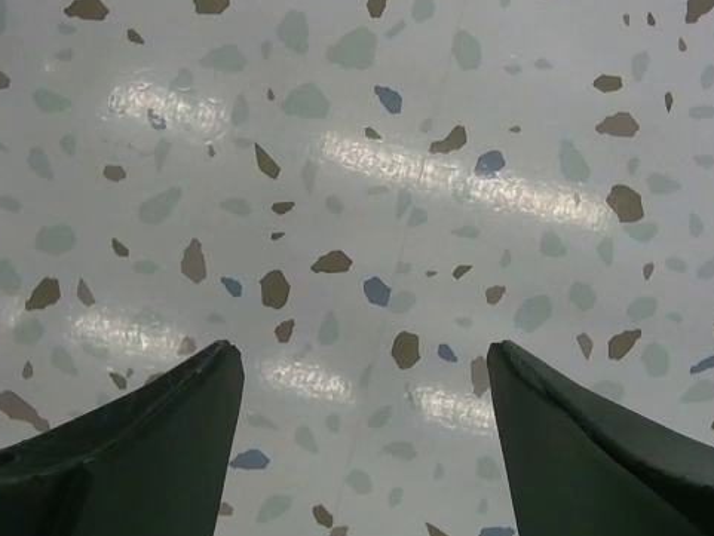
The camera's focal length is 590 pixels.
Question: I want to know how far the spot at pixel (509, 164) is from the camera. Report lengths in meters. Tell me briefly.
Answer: The distance between the lens and the spot at pixel (509, 164) is 0.281 meters.

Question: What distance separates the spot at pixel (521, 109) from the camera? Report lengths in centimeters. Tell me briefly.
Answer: In camera coordinates, the spot at pixel (521, 109) has a depth of 27.9 centimeters.

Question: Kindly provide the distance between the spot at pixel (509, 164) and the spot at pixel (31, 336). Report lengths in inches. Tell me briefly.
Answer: From the spot at pixel (509, 164) to the spot at pixel (31, 336) it is 9.7 inches.

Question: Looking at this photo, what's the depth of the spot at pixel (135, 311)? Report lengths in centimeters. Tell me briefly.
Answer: From where the picture was taken, the spot at pixel (135, 311) is about 28.4 centimeters away.

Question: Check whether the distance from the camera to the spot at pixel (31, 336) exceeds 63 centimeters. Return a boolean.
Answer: False

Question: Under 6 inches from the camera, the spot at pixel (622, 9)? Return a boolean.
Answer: False

